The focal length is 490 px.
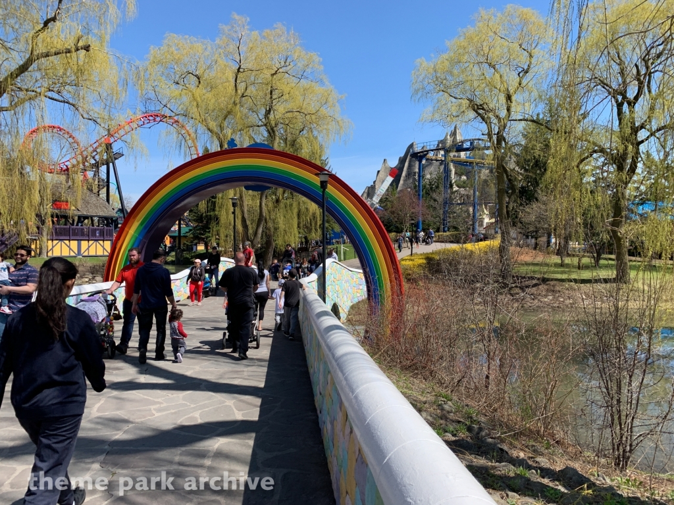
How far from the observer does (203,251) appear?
38.1 meters

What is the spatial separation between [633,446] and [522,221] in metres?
20.8

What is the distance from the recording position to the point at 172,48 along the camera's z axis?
21828 millimetres

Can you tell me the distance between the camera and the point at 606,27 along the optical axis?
352 centimetres

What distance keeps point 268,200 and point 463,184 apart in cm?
4500

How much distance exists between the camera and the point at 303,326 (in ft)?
26.9

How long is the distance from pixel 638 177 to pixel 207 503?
5546 millimetres

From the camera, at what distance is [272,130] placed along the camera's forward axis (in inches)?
893

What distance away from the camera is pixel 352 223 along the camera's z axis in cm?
1156

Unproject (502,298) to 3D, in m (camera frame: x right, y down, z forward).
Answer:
(2.54, 0.70, 7.52)

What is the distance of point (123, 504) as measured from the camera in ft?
10.5

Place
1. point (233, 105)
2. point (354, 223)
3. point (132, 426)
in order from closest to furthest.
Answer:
point (132, 426), point (354, 223), point (233, 105)

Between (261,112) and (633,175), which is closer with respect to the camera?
(633,175)

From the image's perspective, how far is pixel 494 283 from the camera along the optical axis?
289 inches

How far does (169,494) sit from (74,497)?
579 mm

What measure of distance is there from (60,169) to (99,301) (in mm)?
8662

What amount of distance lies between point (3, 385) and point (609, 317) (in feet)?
18.8

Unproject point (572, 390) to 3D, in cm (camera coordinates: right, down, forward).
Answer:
(285, 167, 593)

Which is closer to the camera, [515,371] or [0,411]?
[0,411]

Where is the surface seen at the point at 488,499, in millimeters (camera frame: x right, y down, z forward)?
(416, 681, 1350)

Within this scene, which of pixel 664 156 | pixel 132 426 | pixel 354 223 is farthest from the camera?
pixel 354 223

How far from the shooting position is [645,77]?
3715 mm

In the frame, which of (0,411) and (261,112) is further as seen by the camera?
(261,112)
